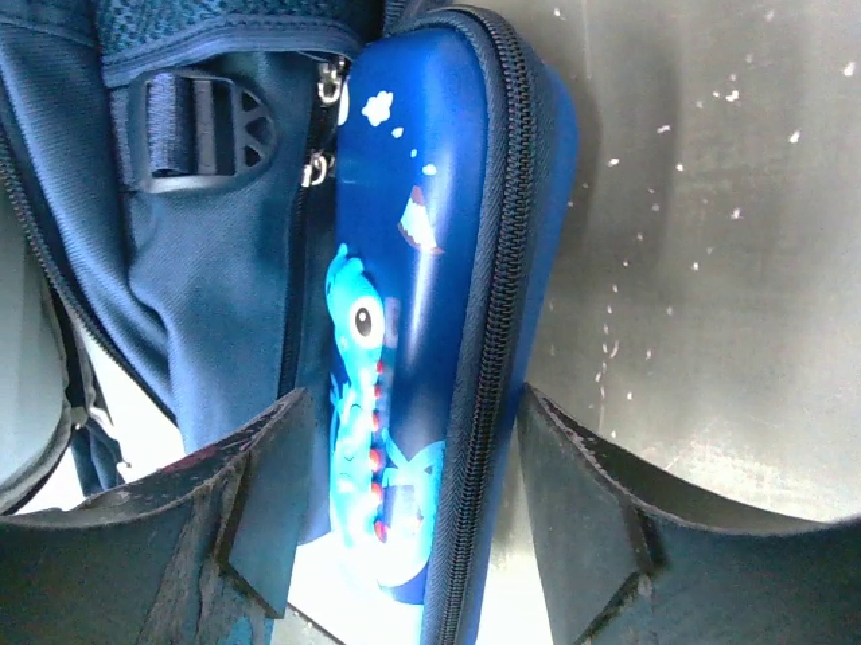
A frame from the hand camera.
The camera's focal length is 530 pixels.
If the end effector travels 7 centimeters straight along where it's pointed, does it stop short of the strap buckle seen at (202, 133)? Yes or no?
no
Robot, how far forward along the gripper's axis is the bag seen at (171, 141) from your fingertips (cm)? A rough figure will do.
5 centimeters
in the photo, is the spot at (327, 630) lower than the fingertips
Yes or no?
yes
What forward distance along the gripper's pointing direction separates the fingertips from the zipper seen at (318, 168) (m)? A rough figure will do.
0.06 meters
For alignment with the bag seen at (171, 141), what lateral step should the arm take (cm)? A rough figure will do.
7 centimeters to the left
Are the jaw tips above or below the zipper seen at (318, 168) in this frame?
below
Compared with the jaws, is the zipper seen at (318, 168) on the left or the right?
left
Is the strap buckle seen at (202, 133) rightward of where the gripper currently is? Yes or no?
no
